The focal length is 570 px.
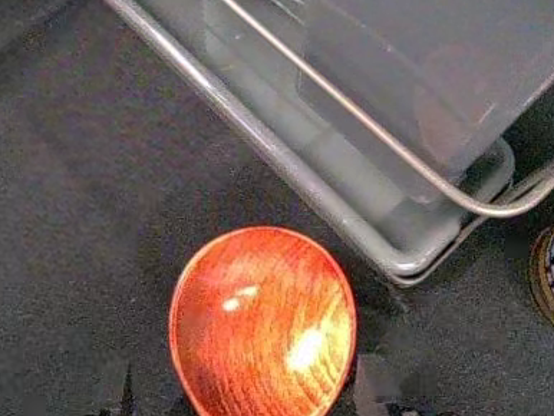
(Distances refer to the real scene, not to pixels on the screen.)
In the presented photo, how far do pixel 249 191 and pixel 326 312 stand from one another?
0.06 metres

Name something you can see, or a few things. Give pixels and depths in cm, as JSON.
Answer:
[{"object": "spoon", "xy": [263, 324], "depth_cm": 19.6}]

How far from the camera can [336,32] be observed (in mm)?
152

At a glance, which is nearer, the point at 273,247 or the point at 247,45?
the point at 273,247

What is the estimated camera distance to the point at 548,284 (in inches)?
7.85

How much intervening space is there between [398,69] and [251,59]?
0.10 metres

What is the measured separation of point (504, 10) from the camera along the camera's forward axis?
106 mm

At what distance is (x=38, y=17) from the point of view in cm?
23.9

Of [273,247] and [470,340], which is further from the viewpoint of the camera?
[470,340]

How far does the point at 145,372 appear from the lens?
204 mm

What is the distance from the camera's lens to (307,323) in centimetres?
19.3

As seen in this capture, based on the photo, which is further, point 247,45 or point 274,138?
point 247,45

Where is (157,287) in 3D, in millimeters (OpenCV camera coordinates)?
(-45, 30, 211)

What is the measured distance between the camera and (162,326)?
208mm

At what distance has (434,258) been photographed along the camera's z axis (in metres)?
0.20

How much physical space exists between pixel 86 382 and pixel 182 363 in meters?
0.04

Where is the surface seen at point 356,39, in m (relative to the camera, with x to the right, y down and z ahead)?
(0.020, -0.044, 0.147)

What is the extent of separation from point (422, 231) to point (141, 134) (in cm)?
11.4
